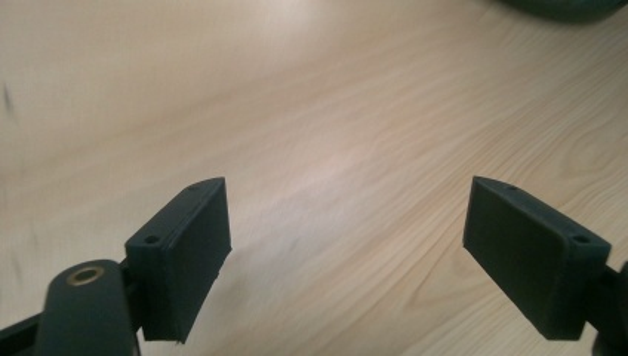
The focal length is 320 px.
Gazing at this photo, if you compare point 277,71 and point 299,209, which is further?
point 277,71

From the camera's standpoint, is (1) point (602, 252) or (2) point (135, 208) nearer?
(1) point (602, 252)

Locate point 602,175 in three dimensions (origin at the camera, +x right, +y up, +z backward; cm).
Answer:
(17.5, 0.2, -19.4)

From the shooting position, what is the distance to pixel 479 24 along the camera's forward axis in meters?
0.23

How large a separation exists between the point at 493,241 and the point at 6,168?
7.20 inches

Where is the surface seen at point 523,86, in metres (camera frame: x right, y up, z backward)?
(0.140, 0.061, -0.214)

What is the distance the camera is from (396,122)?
0.590 ft

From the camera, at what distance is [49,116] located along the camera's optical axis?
144 millimetres

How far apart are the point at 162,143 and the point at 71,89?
2.02 inches

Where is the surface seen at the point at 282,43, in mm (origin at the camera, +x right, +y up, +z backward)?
(-19, 79, -188)

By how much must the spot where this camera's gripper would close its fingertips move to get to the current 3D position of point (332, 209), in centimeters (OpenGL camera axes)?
(-0.1, -0.7, -3.6)

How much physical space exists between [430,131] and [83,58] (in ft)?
0.61

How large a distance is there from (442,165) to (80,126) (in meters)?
0.18

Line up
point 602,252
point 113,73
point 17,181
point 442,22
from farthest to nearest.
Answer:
point 442,22
point 113,73
point 17,181
point 602,252

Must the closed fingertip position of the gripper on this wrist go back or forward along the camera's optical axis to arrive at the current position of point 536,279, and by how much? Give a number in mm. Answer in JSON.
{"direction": "back", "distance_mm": 41}

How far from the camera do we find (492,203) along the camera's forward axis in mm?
87

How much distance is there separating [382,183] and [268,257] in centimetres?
6.7

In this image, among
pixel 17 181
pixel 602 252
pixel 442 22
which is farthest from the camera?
pixel 442 22

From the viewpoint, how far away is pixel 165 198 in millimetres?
140

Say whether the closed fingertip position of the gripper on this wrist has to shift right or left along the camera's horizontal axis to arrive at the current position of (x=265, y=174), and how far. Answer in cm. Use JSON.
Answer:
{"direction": "left", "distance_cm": 3.3}

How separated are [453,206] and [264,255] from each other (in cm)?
9.9

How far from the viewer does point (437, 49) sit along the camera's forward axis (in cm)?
21.2

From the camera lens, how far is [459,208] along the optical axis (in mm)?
166

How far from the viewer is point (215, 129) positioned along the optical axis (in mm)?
157

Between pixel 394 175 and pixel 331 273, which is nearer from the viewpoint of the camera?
pixel 331 273

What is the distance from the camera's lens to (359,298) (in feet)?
0.45

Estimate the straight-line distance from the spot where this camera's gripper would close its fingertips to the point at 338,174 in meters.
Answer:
0.04
